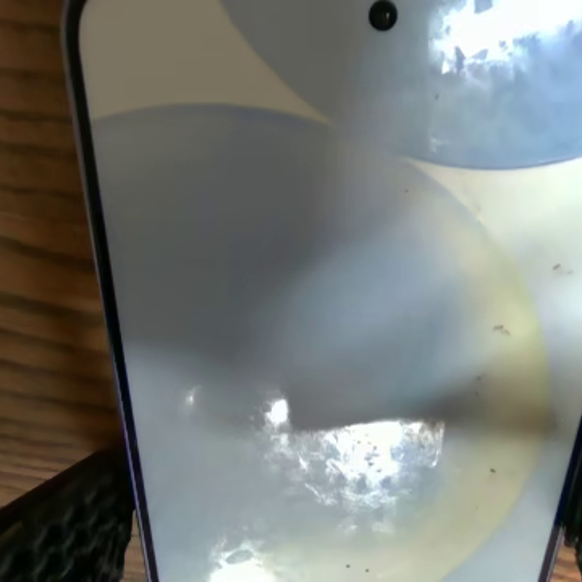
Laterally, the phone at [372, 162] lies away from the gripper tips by 0.6 cm to the right.
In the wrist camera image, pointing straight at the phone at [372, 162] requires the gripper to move up.
